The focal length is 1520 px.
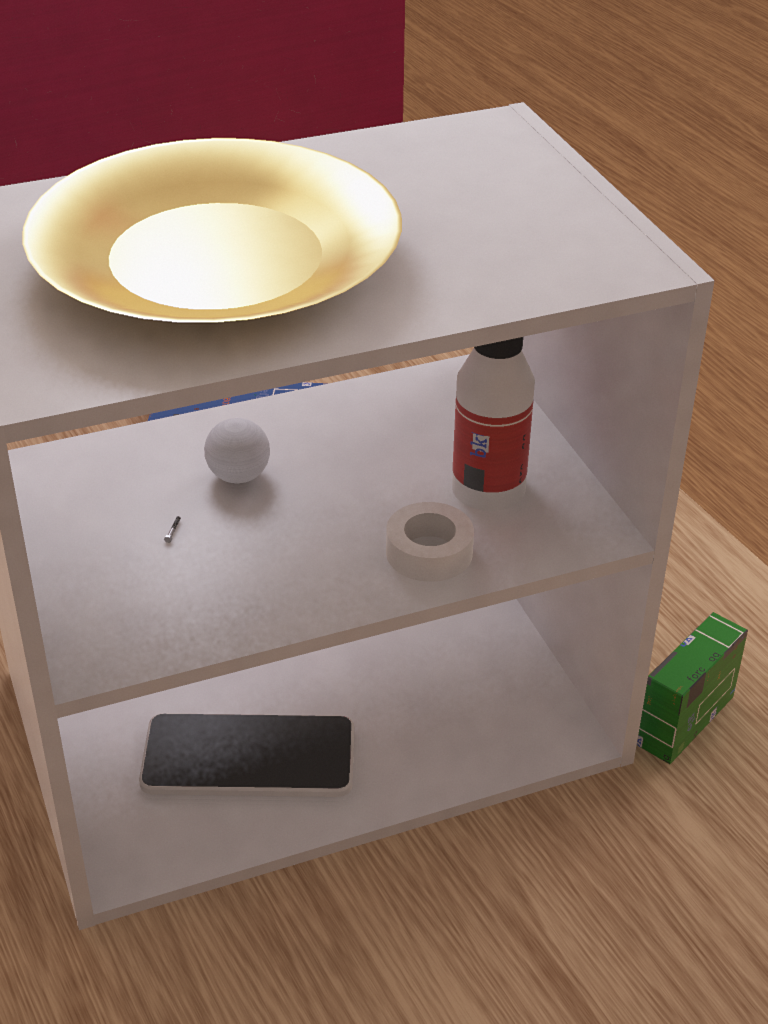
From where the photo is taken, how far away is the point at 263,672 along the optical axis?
112.9 cm

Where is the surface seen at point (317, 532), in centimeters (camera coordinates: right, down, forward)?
(-4.2, 1.3, 95.8)

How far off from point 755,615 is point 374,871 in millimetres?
390

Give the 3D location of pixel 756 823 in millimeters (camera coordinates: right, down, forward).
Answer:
(255, 213, 1036)

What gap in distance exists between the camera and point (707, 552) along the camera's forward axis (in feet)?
4.122

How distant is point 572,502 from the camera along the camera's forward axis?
984mm

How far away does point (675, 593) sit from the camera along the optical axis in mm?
1217

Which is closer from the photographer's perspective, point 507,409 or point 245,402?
point 507,409

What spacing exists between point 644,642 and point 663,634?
187 millimetres

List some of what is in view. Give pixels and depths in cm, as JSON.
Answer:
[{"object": "box", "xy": [691, 687], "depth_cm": 103.9}, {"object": "phone", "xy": [248, 755], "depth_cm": 105.5}]

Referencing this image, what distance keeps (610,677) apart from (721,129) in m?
2.587

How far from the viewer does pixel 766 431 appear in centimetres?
249.4

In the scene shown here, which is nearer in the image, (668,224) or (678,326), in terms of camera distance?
(678,326)

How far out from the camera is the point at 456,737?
1081 mm

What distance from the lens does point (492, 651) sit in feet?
3.768

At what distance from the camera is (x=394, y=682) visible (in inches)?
44.18

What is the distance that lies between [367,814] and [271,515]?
0.717 feet

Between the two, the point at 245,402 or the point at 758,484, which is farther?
the point at 758,484
